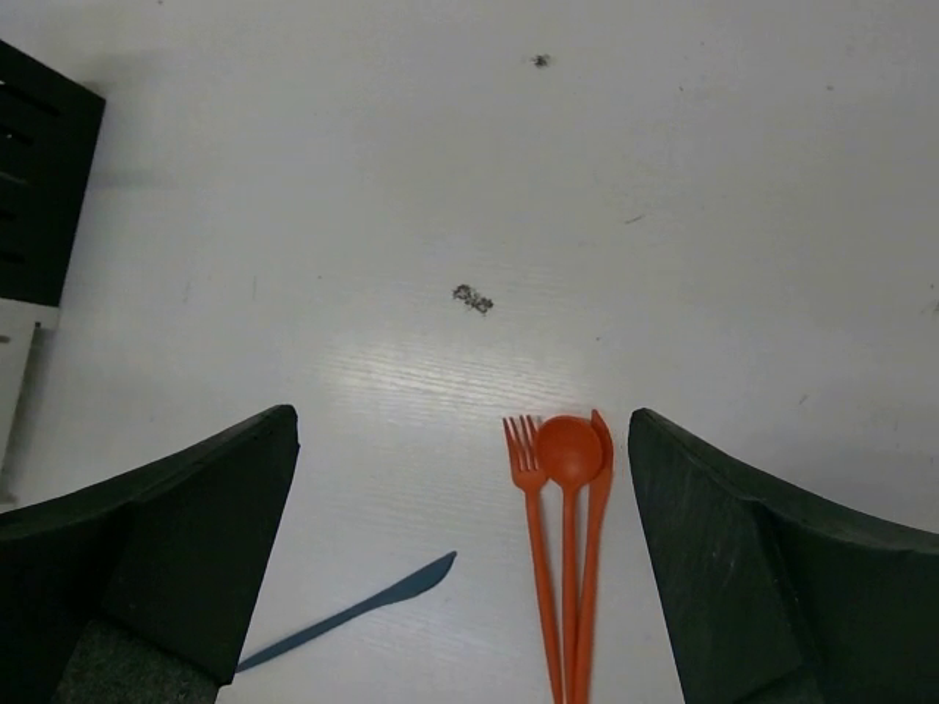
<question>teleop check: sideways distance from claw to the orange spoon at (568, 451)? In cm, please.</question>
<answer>Probably 5.6 centimetres right.</answer>
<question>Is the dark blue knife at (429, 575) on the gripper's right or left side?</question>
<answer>Going by the photo, left.</answer>
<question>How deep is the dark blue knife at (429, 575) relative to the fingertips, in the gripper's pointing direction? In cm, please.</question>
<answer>Looks like 4.5 centimetres.</answer>
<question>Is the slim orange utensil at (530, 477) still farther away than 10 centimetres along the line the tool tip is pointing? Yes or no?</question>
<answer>No</answer>
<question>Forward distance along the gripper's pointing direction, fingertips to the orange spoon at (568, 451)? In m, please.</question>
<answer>Approximately 0.093 metres.</answer>
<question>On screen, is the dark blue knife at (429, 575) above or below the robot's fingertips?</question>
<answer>In the picture, the dark blue knife at (429, 575) is below the robot's fingertips.</answer>
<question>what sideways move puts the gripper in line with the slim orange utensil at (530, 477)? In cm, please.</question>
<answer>My estimate is 3.5 centimetres right.</answer>
